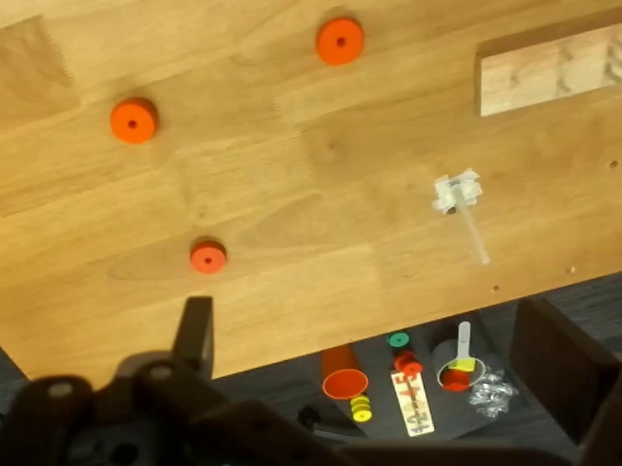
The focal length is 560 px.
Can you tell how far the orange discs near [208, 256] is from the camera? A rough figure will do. 0.57m
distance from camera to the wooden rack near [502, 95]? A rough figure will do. 0.51m
